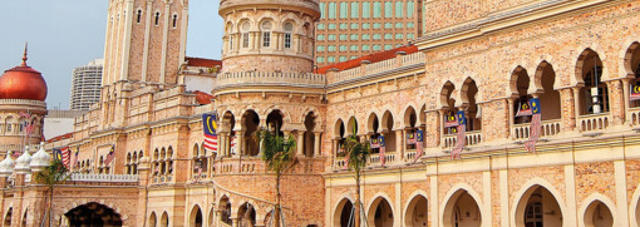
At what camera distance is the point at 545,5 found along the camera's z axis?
907 inches

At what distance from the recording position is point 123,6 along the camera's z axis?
57385mm

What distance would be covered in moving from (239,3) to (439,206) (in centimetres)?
1574

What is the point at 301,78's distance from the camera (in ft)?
123

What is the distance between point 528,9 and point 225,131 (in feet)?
58.9

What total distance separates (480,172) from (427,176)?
366 cm

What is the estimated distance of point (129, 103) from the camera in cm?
5315

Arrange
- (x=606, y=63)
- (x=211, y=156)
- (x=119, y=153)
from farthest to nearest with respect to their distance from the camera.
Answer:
(x=119, y=153)
(x=211, y=156)
(x=606, y=63)

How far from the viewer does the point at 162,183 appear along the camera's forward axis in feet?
152

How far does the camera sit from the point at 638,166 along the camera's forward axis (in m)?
20.2

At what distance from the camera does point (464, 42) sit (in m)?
26.5

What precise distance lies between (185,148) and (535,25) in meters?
26.2

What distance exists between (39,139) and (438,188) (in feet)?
172

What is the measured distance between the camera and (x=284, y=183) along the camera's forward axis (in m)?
36.1

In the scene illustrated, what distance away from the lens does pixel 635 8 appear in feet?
67.8

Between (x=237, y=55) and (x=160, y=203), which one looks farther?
(x=160, y=203)

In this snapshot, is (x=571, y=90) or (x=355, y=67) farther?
(x=355, y=67)

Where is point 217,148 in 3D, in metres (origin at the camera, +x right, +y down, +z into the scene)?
(-4.54, 1.57, 37.34)

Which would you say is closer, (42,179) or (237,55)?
(237,55)

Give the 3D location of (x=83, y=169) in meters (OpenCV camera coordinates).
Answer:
(-16.26, 3.88, 58.83)

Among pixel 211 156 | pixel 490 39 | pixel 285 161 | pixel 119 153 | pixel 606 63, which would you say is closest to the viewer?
pixel 606 63

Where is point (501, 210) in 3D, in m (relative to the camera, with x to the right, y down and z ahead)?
(5.51, 2.96, 24.12)

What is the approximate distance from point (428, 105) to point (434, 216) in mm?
3864
